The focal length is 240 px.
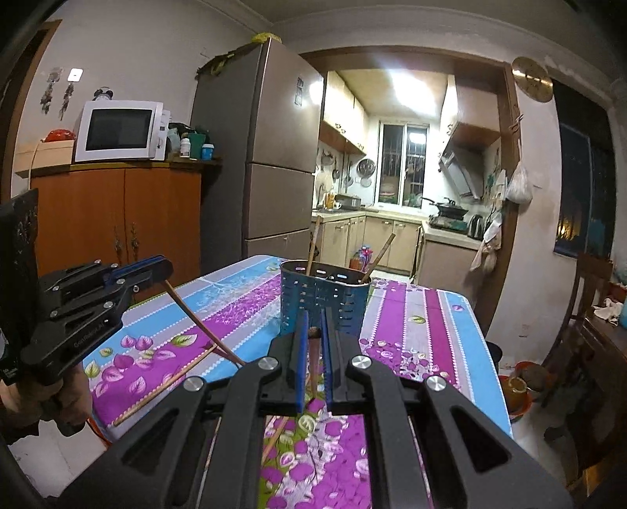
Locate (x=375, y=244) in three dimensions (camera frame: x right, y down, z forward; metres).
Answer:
(0.831, -0.200, 3.219)

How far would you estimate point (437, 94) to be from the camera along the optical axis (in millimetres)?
1979

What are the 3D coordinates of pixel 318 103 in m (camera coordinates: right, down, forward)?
(0.023, -0.969, 1.277)

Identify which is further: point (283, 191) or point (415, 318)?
point (283, 191)

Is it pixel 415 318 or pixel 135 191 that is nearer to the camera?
pixel 415 318

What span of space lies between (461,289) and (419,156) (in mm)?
2505

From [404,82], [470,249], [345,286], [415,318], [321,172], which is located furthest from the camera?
[321,172]

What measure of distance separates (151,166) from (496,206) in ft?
6.225

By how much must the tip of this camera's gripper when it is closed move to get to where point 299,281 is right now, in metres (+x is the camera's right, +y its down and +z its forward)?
(-0.024, -0.002, 0.237)

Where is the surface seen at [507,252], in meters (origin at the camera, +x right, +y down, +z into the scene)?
(1.180, -0.042, 1.122)

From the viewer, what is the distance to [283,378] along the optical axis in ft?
0.241

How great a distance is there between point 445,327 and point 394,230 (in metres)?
2.740

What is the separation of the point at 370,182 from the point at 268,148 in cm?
274.5

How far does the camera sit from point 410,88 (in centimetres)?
204.1

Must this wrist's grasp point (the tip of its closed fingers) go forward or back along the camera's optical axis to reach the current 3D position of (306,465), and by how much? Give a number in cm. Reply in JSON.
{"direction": "forward", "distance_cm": 5.8}

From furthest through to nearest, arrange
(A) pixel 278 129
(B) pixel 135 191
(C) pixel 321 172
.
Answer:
(C) pixel 321 172, (A) pixel 278 129, (B) pixel 135 191

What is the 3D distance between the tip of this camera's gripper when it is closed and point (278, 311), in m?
0.407

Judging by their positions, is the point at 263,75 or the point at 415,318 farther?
the point at 263,75

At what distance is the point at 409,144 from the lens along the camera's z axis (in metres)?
3.209

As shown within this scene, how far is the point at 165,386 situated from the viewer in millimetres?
259

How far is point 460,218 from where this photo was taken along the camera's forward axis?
197.0 cm

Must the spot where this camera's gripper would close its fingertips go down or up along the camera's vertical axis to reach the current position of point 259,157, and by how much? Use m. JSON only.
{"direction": "up", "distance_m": 0.493}

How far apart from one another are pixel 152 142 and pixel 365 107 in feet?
10.214

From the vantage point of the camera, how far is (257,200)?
104.6cm

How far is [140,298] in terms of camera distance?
31.92 inches

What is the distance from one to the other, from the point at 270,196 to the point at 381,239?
2.331 m

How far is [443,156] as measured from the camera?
2329 millimetres
